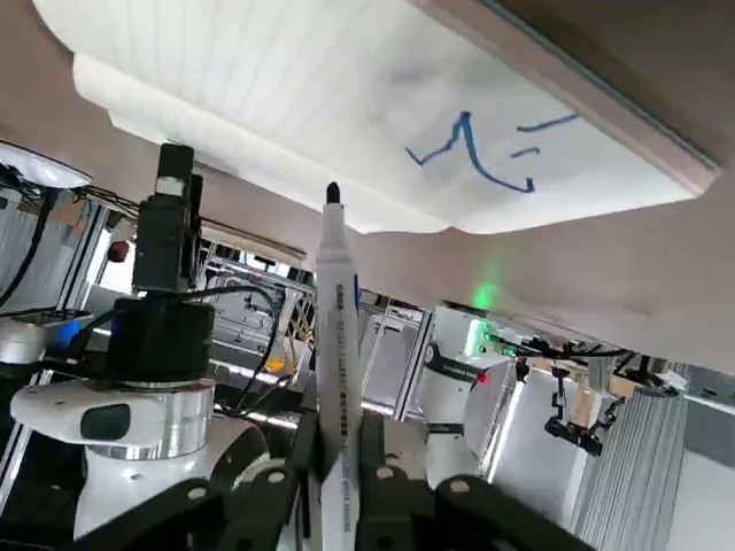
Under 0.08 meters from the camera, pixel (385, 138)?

Nope

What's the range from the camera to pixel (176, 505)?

The depth is 0.097 meters.

